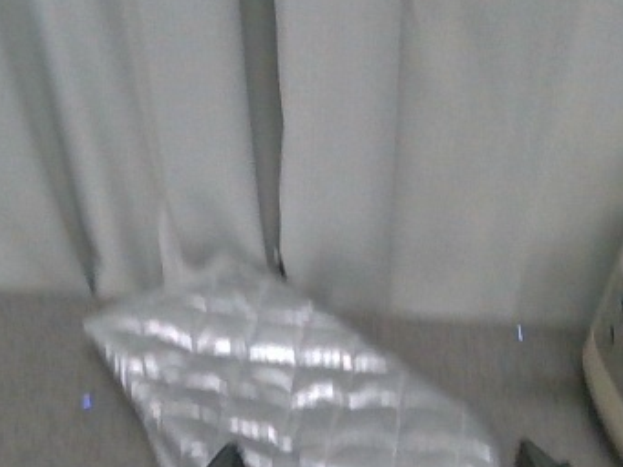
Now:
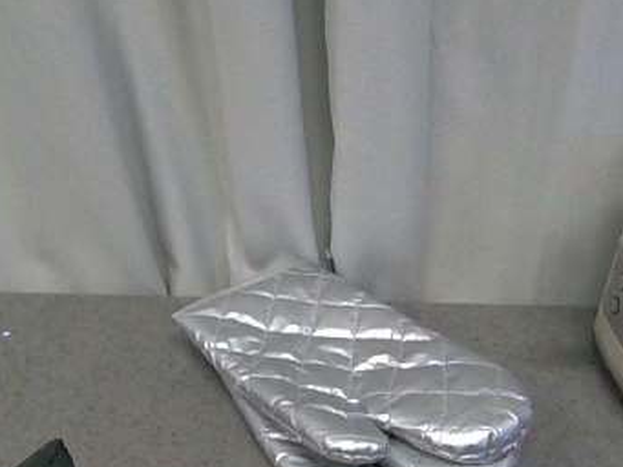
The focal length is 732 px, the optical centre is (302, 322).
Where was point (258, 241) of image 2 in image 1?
[195, 235]
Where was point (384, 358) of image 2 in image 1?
[329, 391]
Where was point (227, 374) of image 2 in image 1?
[137, 406]
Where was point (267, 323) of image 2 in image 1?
[194, 342]
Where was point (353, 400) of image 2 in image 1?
[285, 447]
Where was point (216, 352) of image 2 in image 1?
[127, 378]
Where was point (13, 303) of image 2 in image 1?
out of view
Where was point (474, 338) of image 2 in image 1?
[441, 361]
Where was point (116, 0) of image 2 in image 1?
out of view
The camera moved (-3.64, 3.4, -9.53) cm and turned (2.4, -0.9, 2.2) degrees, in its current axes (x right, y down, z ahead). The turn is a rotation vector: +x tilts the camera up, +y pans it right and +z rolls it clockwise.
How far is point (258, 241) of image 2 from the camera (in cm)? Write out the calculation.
Match in image 1: (195, 235)
Lens distortion: small
Corrected for the turn = (195, 235) rotated by (-2.4, 0.9, -2.2) degrees = (204, 270)
Disparity in x = 204 - 258 = -54 px
Pixels from centre = 204 - 302 = -98 px
Depth = (focal length × move right - pixels from centre × move ahead) / disparity = (732 × (-3.64) - (-98) × (-9.53)) / (-54) = (-2664.48 - 933.94) / (-54) = -3598.42 / (-54) = 66.6 cm
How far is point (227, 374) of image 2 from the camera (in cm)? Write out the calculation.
Match in image 1: (137, 406)
Lens distortion: small
Corrected for the turn = (137, 406) rotated by (-2.4, 0.9, -2.2) degrees = (152, 443)
Disparity in x = 152 - 227 = -75 px
Pixels from centre = 152 - 302 = -150 px
Depth = (focal length × move right - pixels from centre × move ahead) / disparity = (732 × (-3.64) - (-150) × (-9.53)) / (-75) = (-2664.48 - 1429.5) / (-75) = -4093.98 / (-75) = 54.6 cm
